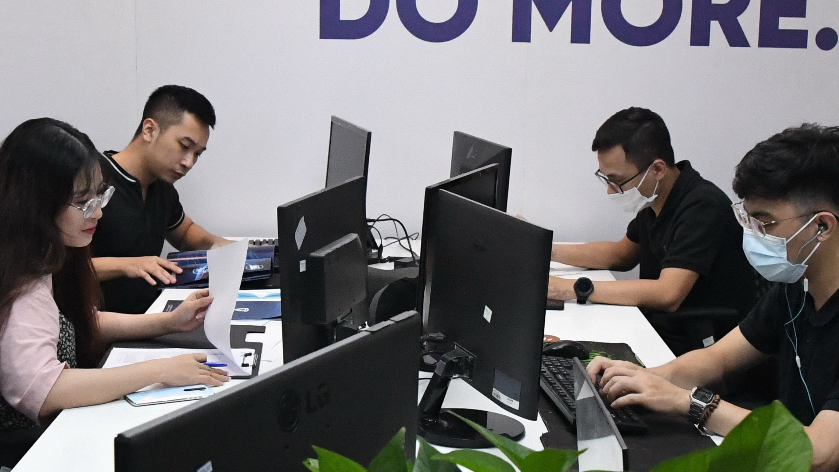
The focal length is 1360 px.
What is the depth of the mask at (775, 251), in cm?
222.0
